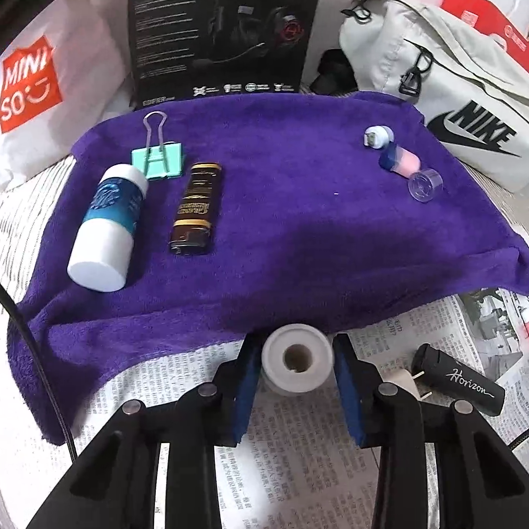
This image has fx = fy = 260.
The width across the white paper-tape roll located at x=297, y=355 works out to 1 inch.
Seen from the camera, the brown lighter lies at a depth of 6 inches.
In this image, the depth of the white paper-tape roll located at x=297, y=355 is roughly 4 inches.
